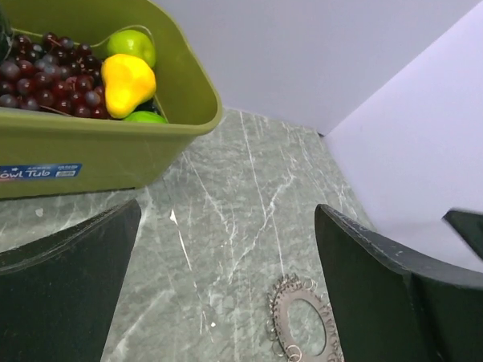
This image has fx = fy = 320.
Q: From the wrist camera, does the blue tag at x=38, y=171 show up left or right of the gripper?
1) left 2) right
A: 1)
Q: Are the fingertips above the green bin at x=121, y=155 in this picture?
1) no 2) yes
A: 1)
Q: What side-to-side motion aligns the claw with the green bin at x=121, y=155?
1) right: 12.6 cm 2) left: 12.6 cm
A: 2)
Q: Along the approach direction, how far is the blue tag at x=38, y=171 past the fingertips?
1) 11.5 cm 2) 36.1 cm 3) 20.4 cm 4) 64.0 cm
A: 1)
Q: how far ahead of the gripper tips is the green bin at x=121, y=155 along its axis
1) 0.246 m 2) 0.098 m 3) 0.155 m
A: 3)
